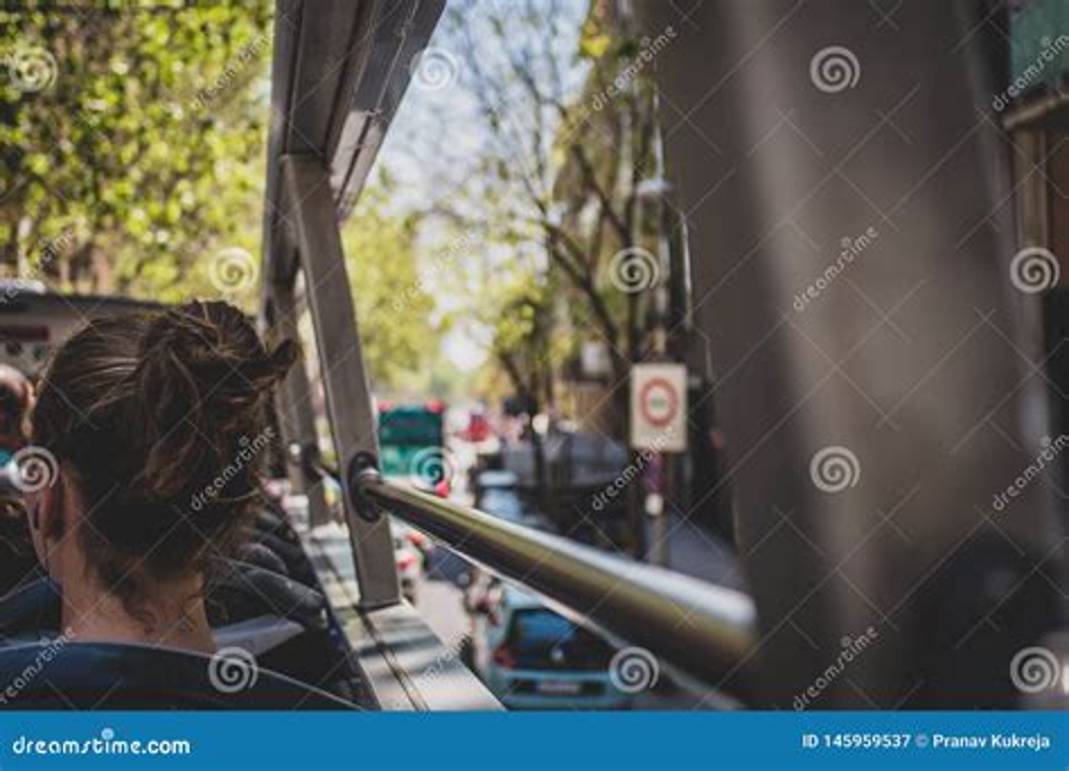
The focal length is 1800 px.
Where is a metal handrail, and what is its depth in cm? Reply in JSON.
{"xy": [589, 585], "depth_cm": 183.8}
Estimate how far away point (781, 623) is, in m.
1.580
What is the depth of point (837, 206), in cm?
156.3
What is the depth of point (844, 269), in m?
1.572
